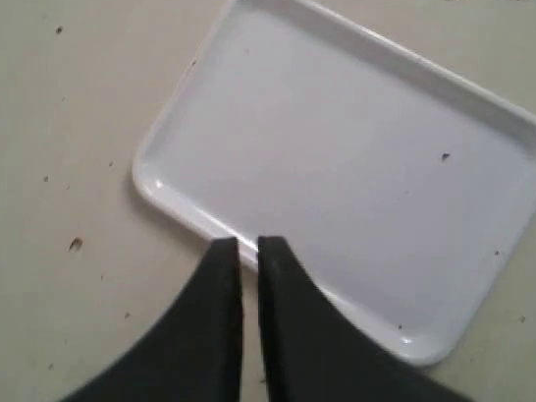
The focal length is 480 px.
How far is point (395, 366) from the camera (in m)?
0.065
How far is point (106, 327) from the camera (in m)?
0.079
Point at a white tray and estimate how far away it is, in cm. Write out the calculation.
Pixel: (306, 131)
Edges: (188, 68), (506, 260)
Apparent size = √((506 − 188)² + (260 − 68)²) = 371 px
Real size ≈ 26.5 cm
Distance = focal length × real size / apparent size = 480 × 26.5 / 371 = 34.3 cm
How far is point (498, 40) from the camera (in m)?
0.352
